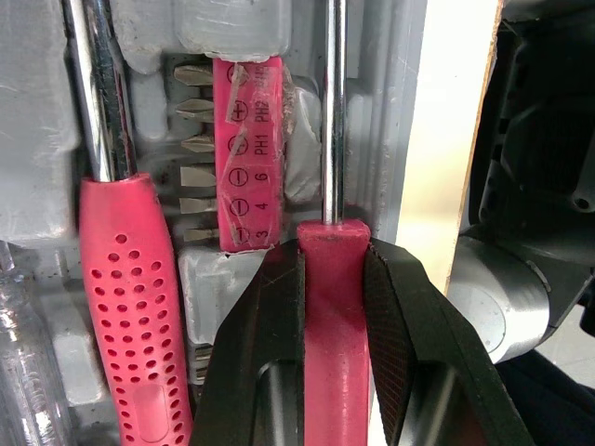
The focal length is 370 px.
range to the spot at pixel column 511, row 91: 24.2 centimeters
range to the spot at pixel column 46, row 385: 10.3 centimeters
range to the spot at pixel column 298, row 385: 6.1 centimeters
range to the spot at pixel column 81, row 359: 10.4 centimeters
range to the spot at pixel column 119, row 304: 9.3 centimeters
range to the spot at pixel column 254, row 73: 8.3 centimeters
